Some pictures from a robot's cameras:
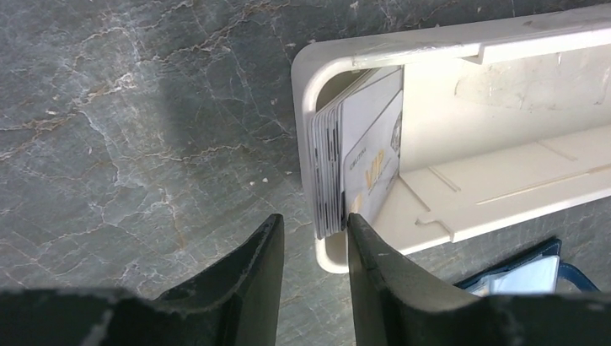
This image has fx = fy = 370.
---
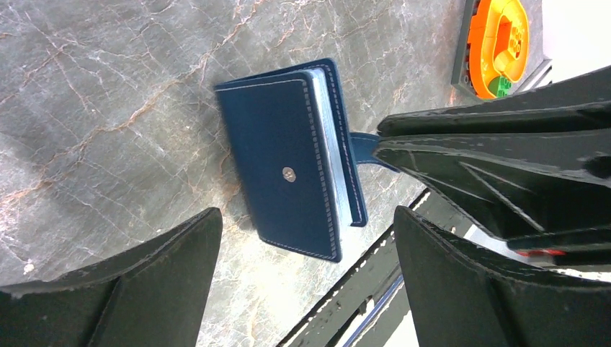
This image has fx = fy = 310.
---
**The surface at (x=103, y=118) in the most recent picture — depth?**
0.157 meters.

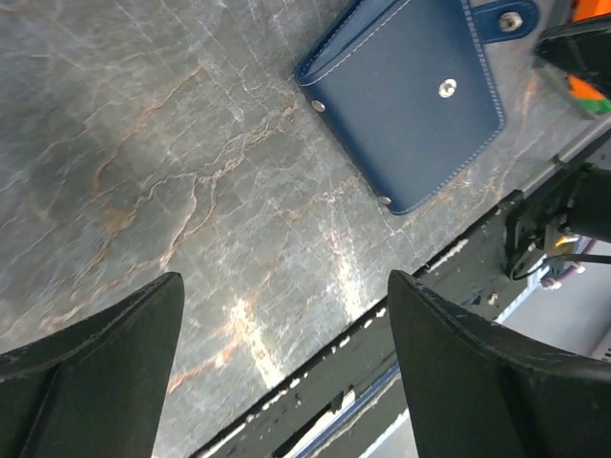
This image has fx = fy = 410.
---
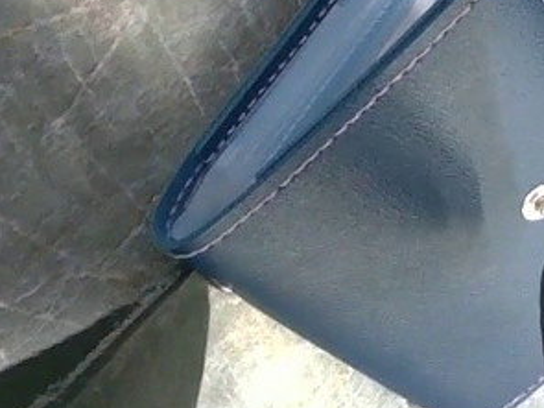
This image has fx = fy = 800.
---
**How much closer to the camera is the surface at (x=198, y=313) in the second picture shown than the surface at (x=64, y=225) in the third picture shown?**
0.026 meters.

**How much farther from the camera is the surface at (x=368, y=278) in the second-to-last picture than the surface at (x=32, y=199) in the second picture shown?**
0.116 meters.

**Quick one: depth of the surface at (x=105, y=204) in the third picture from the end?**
0.163 meters.

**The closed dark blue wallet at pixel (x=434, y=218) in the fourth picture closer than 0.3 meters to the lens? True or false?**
True.

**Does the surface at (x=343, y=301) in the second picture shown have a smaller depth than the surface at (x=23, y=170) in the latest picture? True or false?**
False.

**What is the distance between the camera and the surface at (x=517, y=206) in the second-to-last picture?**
0.349 meters.

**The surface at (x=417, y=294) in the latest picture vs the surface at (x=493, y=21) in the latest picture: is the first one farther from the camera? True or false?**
True.

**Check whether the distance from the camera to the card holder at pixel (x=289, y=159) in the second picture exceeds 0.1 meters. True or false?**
True.

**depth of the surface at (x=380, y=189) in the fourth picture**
0.136 meters.

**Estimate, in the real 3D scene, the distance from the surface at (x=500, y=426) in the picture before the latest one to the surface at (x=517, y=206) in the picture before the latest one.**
0.317 meters.

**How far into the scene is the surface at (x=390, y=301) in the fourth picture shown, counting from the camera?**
0.154 meters.

